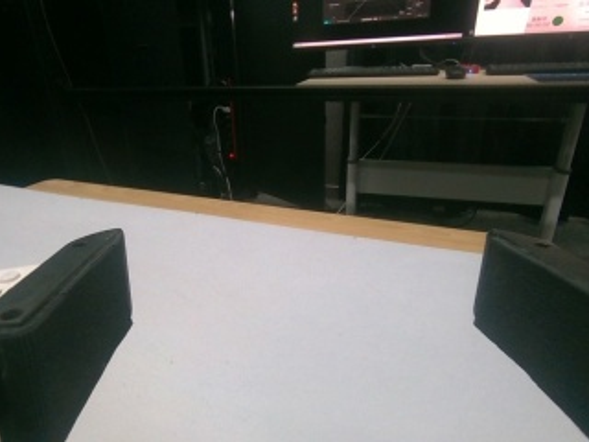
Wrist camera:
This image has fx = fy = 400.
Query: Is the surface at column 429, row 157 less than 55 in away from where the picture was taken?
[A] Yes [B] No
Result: [B]
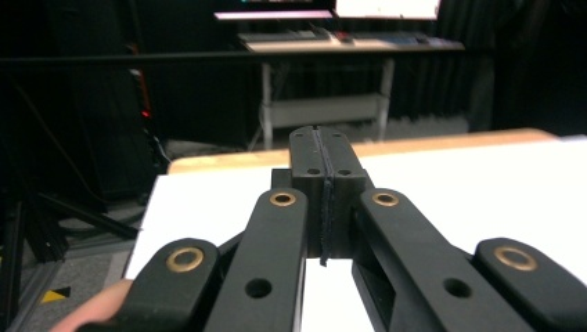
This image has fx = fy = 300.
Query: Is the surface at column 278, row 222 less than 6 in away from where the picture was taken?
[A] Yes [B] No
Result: [A]
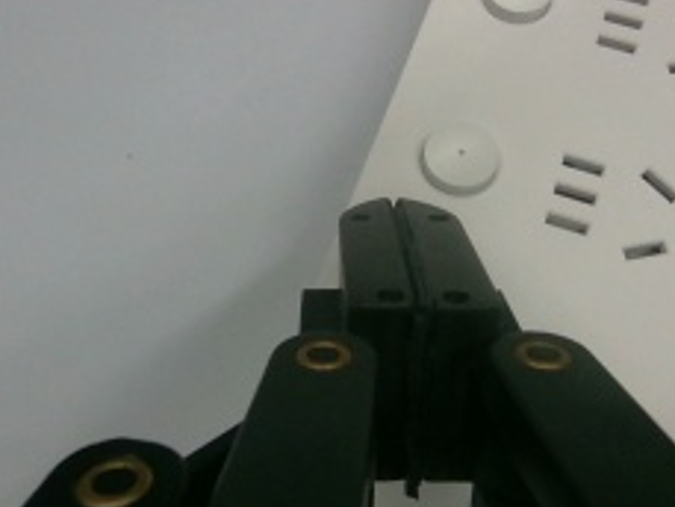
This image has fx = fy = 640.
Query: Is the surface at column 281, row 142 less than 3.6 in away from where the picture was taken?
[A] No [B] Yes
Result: [A]
